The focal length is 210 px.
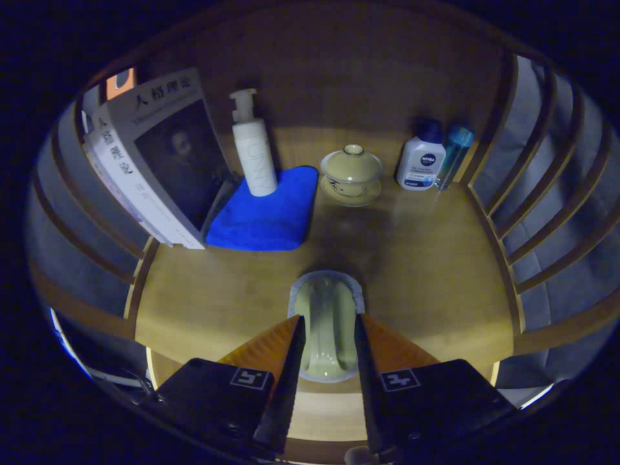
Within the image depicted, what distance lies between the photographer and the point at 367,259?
0.228 metres

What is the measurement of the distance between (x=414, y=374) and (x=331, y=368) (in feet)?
0.299

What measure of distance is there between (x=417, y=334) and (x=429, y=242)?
132 millimetres

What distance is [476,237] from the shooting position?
0.224 m

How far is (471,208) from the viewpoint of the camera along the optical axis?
0.843 ft

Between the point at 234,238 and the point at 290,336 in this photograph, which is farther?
the point at 234,238

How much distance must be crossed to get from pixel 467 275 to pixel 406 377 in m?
0.209

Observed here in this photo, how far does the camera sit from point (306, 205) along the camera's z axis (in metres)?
0.274

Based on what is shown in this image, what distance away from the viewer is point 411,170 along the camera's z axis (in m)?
0.253

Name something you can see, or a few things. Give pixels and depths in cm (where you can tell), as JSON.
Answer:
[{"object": "pale green ceramic cup", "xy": [327, 303]}, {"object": "lidded green tea bowl", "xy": [351, 169], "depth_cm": 23.2}, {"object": "slim blue bottle", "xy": [454, 155], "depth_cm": 22.8}, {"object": "white pump bottle", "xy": [253, 152], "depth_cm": 24.4}, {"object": "dark cap", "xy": [431, 132], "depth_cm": 19.8}, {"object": "wooden countertop", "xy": [427, 258], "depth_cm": 21.9}]

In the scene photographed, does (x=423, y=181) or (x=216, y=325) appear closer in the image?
(x=216, y=325)

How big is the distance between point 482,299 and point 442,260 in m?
0.082

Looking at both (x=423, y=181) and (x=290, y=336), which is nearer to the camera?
(x=290, y=336)

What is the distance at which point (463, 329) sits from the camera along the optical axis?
0.157 m

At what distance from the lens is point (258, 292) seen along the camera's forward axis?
21.8cm

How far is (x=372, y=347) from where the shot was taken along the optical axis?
0.092 m

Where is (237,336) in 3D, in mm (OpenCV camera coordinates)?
(-82, 126, 187)

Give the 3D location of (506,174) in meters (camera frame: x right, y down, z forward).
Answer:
(0.261, -0.096, 0.173)
